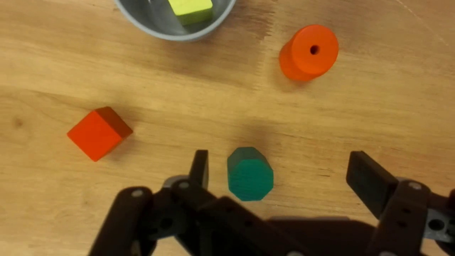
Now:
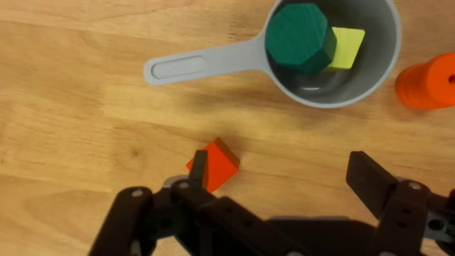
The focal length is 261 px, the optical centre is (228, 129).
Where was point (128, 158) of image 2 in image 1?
[12, 128]
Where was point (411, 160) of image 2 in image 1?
[293, 130]
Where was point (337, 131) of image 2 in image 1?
[227, 101]
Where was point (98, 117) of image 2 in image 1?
out of view
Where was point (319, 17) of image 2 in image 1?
out of view
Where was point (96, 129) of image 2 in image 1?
out of view
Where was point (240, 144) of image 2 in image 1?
[132, 114]
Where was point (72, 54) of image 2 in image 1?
out of view
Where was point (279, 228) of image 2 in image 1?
on the gripper
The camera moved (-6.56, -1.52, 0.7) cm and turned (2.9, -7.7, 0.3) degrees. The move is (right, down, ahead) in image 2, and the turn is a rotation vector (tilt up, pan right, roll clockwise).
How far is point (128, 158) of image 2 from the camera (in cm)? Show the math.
Same point in image 1: (12, 128)
Lens distortion: small
Corrected for the turn = (12, 128) rotated by (-2.9, 7.7, -0.3) degrees = (65, 142)
Parallax in x = 65 - 128 = -63 px
Pixels from centre = 65 - 228 = -163 px
Depth = (focal length * move right - pixels from centre * move ahead) / parallax = (261 * (-6.56) - (-163) * 0.7) / (-63) = (-1712.16 - (-114.1)) / (-63) = -1598.06 / (-63) = 25.4 cm
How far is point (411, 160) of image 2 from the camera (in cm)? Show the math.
Same point in image 1: (293, 130)
Lens distortion: small
Corrected for the turn = (293, 130) rotated by (-2.9, 7.7, -0.3) degrees = (332, 143)
Parallax in x = 332 - 411 = -79 px
Pixels from centre = 332 - 228 = 104 px
Depth = (focal length * move right - pixels from centre * move ahead) / parallax = (261 * (-6.56) - 104 * 0.7) / (-79) = (-1712.16 - 72.8) / (-79) = -1784.96 / (-79) = 22.6 cm
